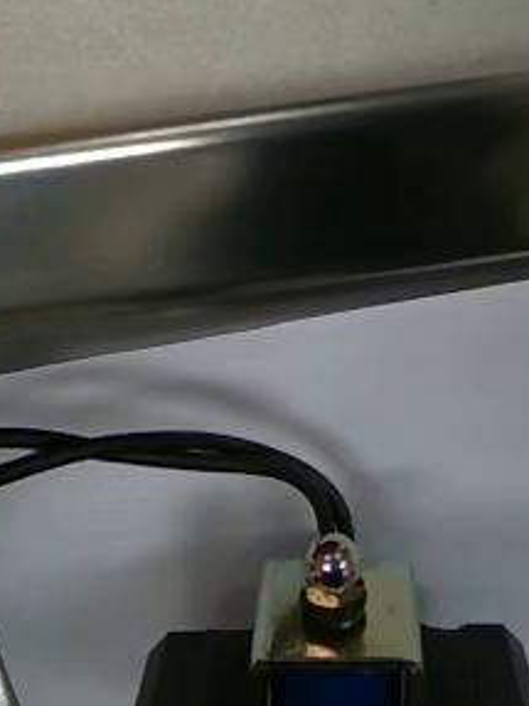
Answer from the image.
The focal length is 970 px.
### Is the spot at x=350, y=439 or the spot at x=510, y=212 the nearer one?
the spot at x=510, y=212

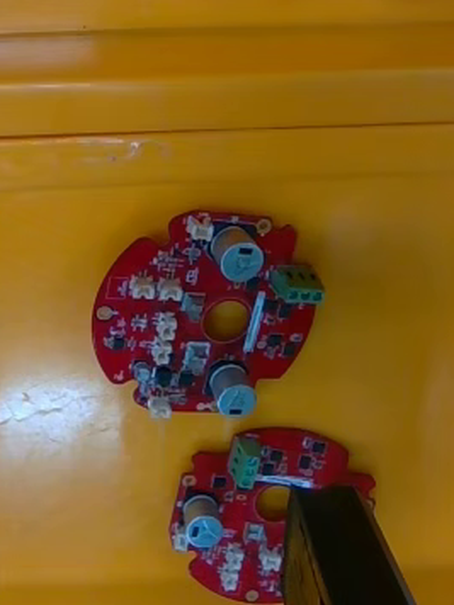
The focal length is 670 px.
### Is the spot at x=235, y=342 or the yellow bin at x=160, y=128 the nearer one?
the yellow bin at x=160, y=128

